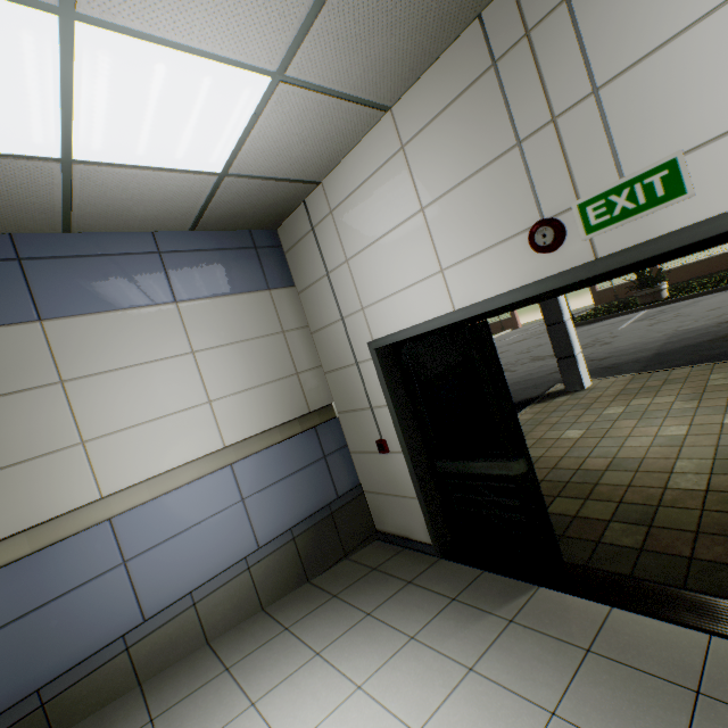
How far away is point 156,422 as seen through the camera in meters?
3.19

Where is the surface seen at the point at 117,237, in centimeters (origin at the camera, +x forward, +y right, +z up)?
(327, -221, 114)

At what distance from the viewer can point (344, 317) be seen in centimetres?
384

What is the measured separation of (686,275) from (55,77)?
33.6m

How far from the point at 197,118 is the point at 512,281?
89.4 inches

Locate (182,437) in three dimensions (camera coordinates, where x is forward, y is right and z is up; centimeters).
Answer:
(329, -164, -66)

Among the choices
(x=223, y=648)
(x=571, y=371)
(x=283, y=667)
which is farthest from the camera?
(x=571, y=371)

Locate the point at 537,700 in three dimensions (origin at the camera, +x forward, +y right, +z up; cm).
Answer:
(196, 93, -181)

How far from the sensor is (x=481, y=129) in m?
2.36

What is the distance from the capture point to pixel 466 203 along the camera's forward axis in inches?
101

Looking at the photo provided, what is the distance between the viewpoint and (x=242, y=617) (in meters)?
3.31

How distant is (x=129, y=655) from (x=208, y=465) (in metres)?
1.45

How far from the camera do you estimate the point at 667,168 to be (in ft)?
5.82

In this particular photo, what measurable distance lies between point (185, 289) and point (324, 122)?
1.99 meters

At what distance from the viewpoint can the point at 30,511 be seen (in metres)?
2.60

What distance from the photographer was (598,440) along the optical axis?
507 centimetres

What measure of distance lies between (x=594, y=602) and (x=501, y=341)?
2509cm

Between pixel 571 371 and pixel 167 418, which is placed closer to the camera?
pixel 167 418

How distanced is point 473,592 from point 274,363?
9.32 feet

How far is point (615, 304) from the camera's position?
23781 millimetres

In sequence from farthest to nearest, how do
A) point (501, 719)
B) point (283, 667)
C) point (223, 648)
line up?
point (223, 648), point (283, 667), point (501, 719)

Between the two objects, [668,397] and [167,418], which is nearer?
[167,418]

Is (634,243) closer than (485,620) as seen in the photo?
Yes
